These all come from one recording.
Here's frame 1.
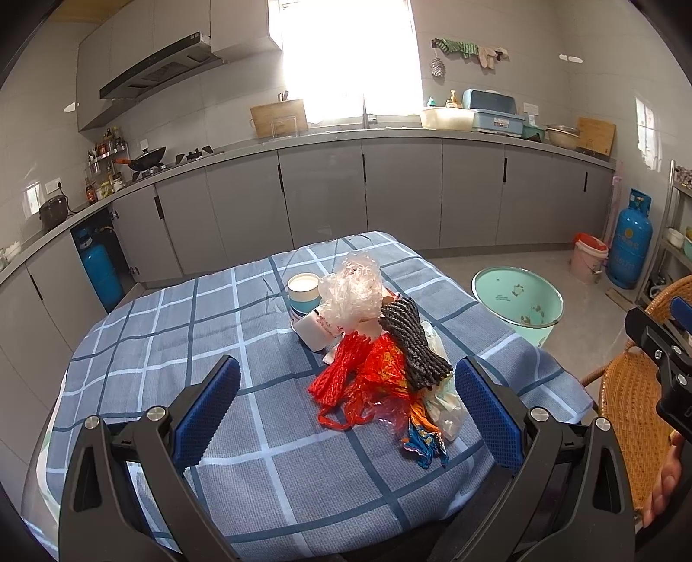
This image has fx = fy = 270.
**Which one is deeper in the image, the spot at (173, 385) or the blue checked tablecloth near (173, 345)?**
The blue checked tablecloth near (173, 345)

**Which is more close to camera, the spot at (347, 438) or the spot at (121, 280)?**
The spot at (347, 438)

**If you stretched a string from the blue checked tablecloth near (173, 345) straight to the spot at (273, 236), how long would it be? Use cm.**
About 109 cm

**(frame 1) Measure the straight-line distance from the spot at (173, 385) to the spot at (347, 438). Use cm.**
About 29 cm

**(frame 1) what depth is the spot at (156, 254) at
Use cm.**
About 144 cm

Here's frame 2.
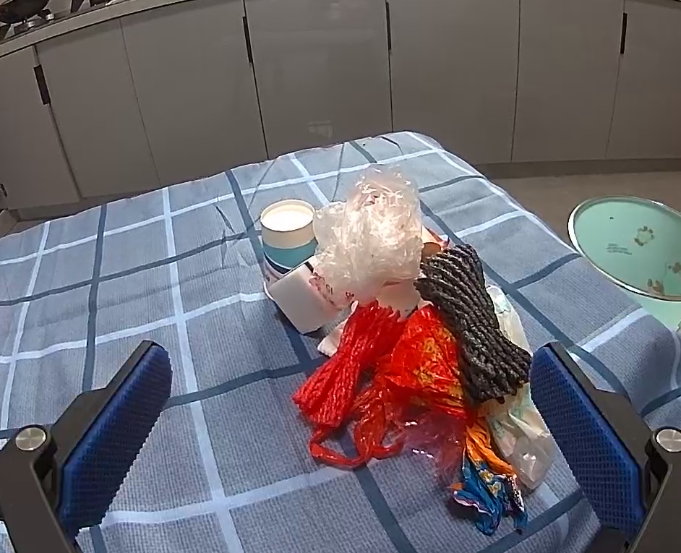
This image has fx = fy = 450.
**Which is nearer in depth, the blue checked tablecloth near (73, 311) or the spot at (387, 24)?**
The blue checked tablecloth near (73, 311)

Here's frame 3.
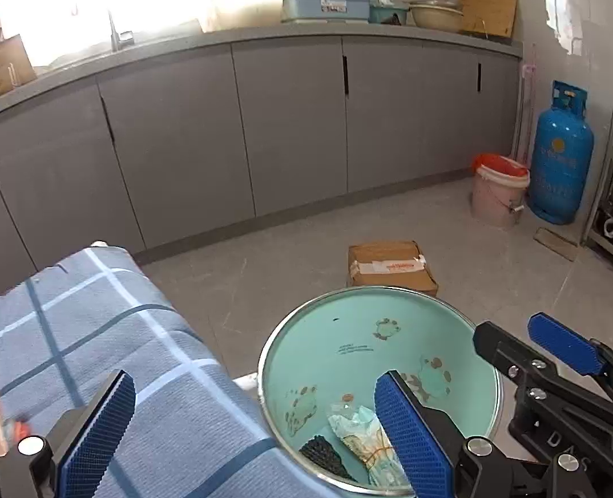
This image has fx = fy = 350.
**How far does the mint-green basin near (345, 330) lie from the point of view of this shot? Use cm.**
About 38 cm

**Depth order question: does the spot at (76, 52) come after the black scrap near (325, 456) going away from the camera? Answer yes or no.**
Yes

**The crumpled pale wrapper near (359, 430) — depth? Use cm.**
About 40 cm

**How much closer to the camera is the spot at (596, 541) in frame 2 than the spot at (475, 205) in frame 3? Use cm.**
119 cm

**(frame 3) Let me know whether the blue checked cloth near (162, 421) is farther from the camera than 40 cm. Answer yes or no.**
No

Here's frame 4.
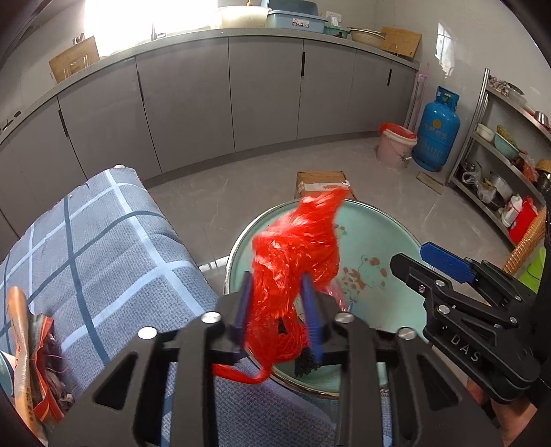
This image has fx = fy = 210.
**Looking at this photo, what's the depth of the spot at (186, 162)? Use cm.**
About 103 cm

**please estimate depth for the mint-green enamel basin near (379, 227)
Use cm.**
About 25 cm

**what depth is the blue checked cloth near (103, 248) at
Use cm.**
About 19 cm

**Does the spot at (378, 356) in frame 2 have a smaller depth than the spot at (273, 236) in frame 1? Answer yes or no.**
Yes

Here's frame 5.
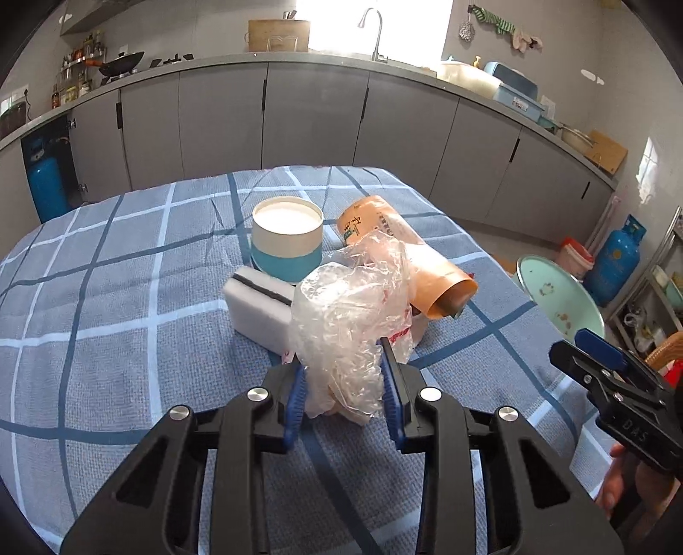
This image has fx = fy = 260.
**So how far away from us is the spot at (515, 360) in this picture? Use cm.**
About 21 cm

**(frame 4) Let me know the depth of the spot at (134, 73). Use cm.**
About 57 cm

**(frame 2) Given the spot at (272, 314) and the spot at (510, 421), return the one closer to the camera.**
The spot at (510, 421)

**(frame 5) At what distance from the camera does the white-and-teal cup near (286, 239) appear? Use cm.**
About 17 cm

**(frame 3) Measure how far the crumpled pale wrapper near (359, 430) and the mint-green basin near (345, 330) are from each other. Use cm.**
About 14 cm

